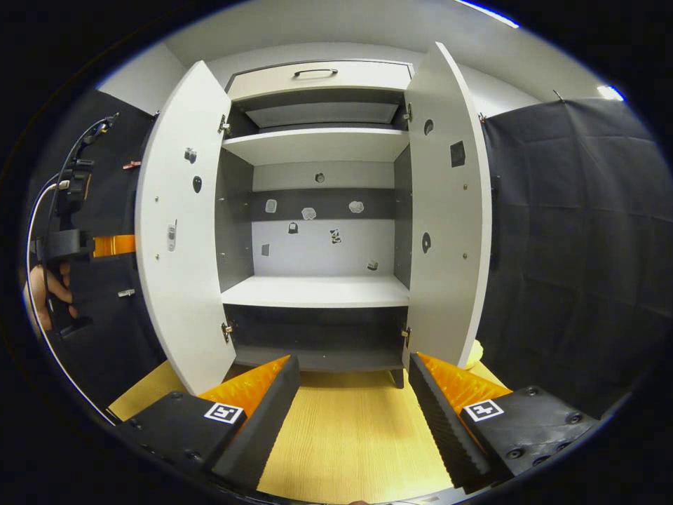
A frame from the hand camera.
[request] Estimate the camera's range to the shoe cabinet at <320, 232>. Answer in m.
[reply] 0.768 meters
[request] what is distance between the spot at <231, 396> and the shoe cabinet at <320, 232>
Answer in m.
[reply] 0.702 meters
[request] What's the range from the camera to the spot at <302, 384>? Answer in m.
[reply] 0.575 meters
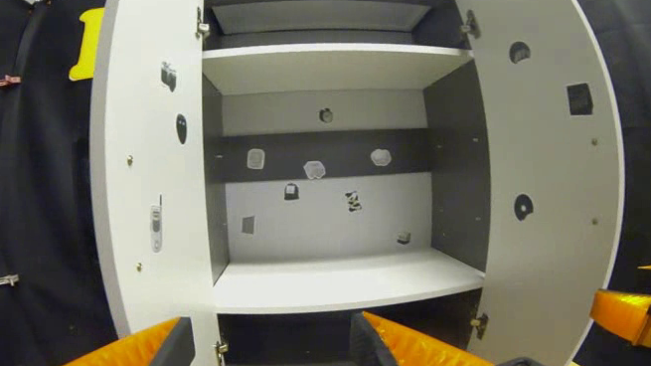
[request] Estimate the camera's range to the spot at <75, 192>. Answer in m.
[reply] 0.664 meters
[request] what is distance between the spot at <99, 128> and the spot at <303, 287>
Answer in m.
[reply] 0.464 meters
[request] What's the range from the camera to the spot at <144, 293>? Answer in m.
[reply] 0.230 meters
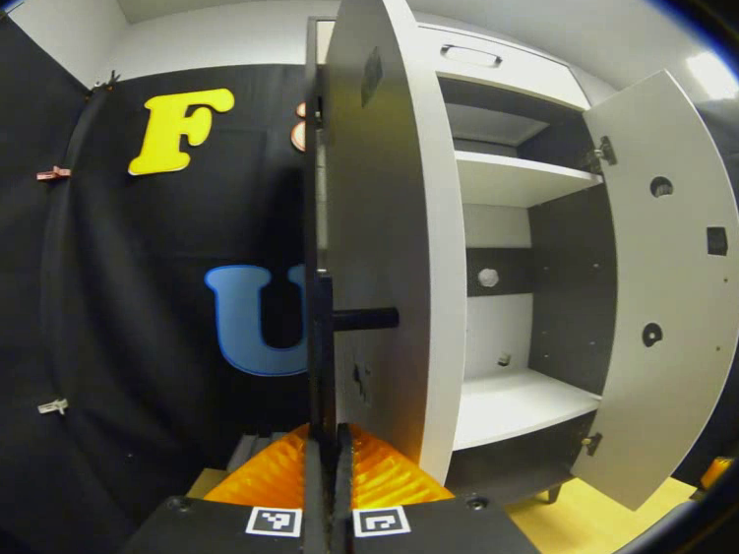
[request] Estimate the camera's range to the spot at <198, 273>. Answer in m.
[reply] 0.214 meters
[request] what is distance between the spot at <198, 273> and the shoe cabinet at <517, 215>
Answer in m.
[reply] 0.262 meters
[request] What's the range from the camera to the shoe cabinet at <517, 215>? Answer in m.
[reply] 0.241 meters
